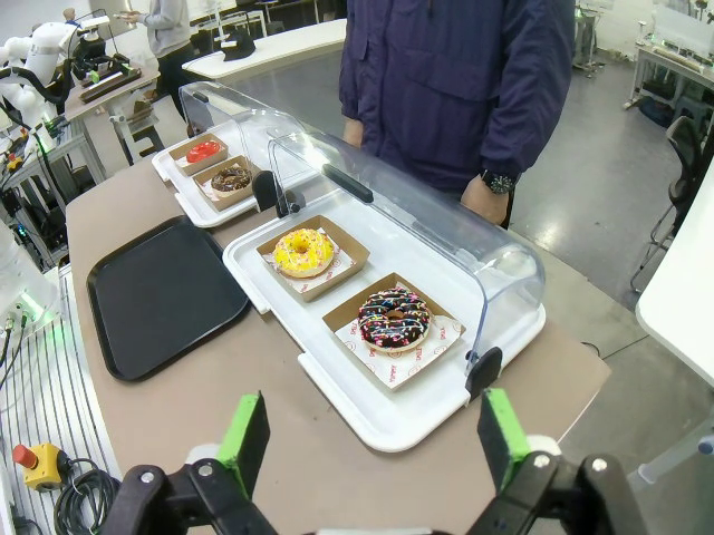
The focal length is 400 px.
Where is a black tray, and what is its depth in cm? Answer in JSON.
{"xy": [164, 292], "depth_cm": 64.3}
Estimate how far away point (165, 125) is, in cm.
220.6
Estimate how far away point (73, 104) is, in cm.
158.9
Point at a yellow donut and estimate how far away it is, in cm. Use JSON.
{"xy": [304, 251], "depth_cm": 63.7}
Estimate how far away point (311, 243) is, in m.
0.625
